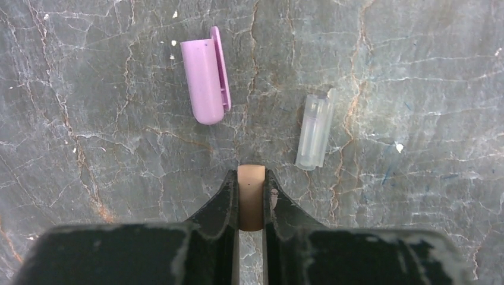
* **fingertip distance (the pink highlighter at (202,50)):** 73 mm
